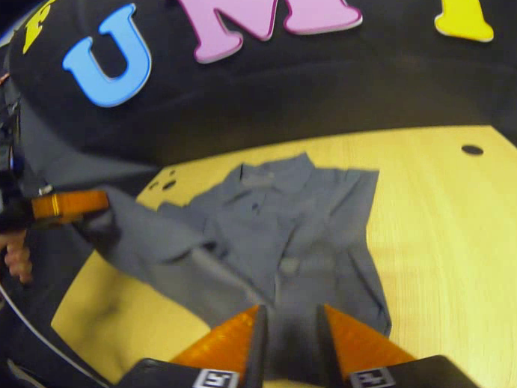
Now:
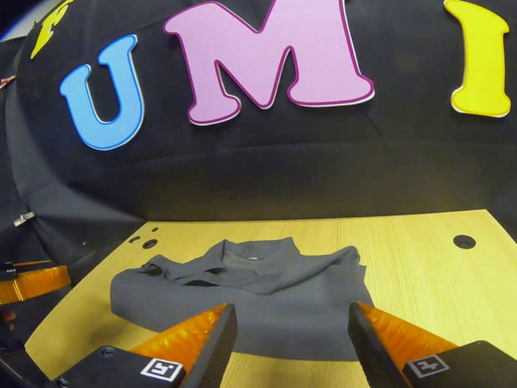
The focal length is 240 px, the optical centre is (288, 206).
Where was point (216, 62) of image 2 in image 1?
[215, 9]
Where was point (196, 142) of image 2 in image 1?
[204, 78]
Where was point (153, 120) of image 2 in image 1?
[160, 68]
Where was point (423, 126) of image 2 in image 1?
[413, 46]
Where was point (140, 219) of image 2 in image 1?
[155, 166]
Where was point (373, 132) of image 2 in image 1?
[368, 52]
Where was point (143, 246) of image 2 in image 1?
[162, 189]
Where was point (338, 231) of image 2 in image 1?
[349, 142]
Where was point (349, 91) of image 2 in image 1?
[339, 18]
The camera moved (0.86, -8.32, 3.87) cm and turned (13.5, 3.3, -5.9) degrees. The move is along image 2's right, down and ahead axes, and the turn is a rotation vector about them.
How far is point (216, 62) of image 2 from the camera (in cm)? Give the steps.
Same point in image 1: (215, 9)
Lens distortion: too large to triangulate
Depth ≈ 35.4 cm
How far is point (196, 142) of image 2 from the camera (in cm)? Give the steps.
Same point in image 1: (204, 78)
Lens distortion: too large to triangulate
Depth ≈ 48.1 cm
